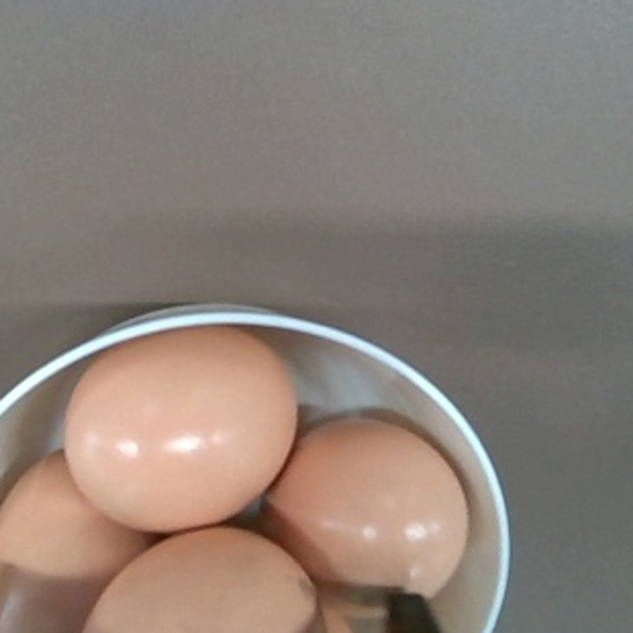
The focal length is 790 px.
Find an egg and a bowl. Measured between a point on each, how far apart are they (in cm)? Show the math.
Egg: at (182, 417), depth ≈ 14.5 cm
Bowl: at (346, 376), depth ≈ 16.8 cm
Difference across the image ≈ 3.4 cm
Depth difference = 16.8 - 14.5 = 2.3 cm
Total distance = √(difference across the image² + depth difference²) = √(3.4² + 2.3²) = 4.1 cm
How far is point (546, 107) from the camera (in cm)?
17.7
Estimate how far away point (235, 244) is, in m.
0.18
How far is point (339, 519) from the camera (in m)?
0.15
